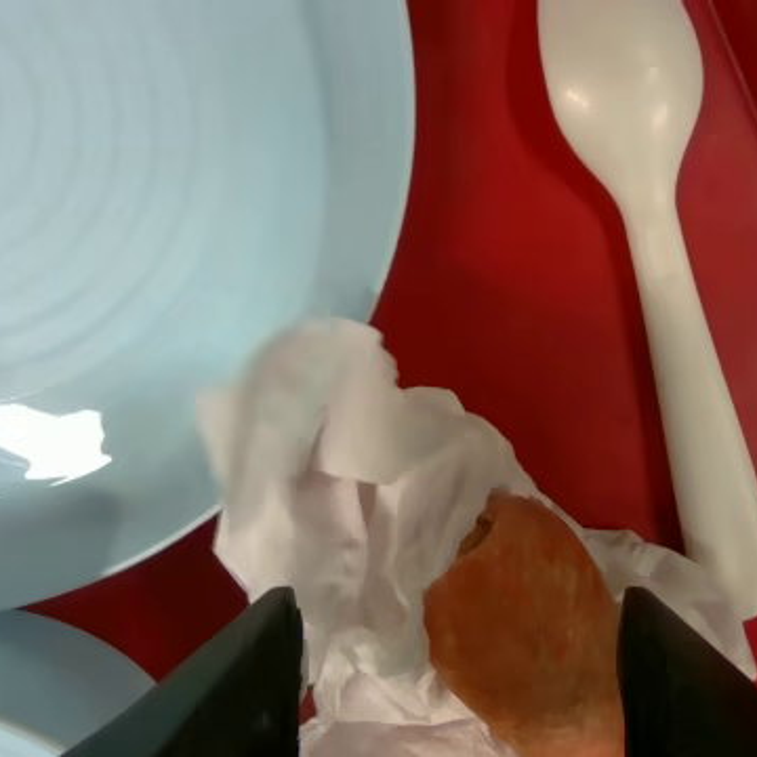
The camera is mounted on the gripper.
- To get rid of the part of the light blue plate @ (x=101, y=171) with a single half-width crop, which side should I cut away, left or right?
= left
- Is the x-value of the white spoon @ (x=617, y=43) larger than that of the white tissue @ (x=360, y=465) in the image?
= yes
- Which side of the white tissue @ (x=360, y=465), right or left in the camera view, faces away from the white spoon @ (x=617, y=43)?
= left
